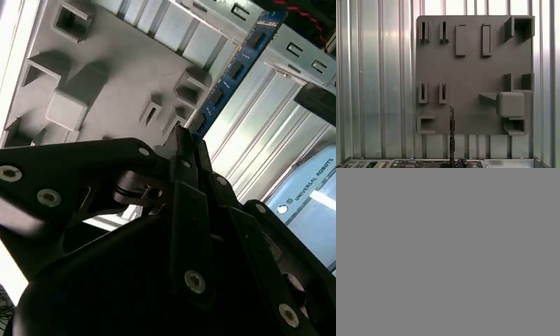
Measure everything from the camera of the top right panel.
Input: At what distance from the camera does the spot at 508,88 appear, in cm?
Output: I'd say 34.9 centimeters.
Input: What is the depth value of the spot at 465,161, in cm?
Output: I'd say 36.0 centimeters.
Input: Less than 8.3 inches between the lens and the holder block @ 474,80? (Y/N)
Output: N.
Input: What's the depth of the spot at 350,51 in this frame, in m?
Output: The depth is 0.374 meters.
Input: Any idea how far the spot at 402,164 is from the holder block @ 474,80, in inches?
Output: Roughly 7.7 inches in a straight line.
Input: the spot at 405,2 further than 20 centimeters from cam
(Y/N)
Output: Y.
